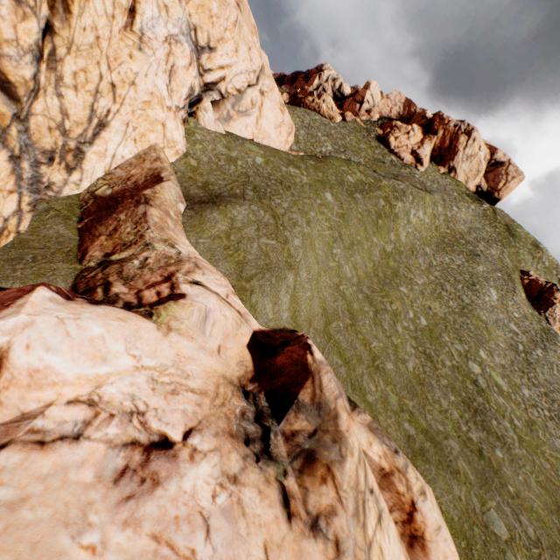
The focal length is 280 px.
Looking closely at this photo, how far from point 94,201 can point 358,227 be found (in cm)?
2140

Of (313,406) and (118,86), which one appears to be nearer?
(313,406)

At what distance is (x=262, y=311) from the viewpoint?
49.1ft

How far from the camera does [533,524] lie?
15352mm

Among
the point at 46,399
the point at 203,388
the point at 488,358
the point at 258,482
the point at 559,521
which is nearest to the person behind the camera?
the point at 46,399

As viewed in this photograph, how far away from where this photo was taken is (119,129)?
48.5 ft

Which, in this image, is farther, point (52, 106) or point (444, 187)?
point (444, 187)

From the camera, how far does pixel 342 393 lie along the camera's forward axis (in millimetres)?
12289

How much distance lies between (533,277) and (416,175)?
2796 cm

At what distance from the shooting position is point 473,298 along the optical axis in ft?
111

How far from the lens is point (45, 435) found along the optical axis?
5.66 metres

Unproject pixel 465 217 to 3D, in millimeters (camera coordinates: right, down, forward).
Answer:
(35525, -12010, 53750)

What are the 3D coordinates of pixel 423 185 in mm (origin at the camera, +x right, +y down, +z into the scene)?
(27904, -18235, 54281)

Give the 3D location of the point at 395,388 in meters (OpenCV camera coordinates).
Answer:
(7.54, 7.14, 18.36)

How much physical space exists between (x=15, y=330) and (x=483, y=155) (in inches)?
3343

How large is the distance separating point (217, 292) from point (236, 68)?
1969 cm

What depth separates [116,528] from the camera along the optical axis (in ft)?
17.6

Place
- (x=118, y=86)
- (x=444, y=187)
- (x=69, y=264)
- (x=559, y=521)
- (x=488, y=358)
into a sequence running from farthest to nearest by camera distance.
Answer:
(x=444, y=187) → (x=488, y=358) → (x=559, y=521) → (x=118, y=86) → (x=69, y=264)

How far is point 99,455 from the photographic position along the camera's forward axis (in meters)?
6.21

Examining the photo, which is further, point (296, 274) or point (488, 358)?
point (488, 358)

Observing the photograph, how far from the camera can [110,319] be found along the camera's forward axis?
815 cm

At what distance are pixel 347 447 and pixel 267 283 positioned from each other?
345 inches

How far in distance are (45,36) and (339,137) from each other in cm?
5289
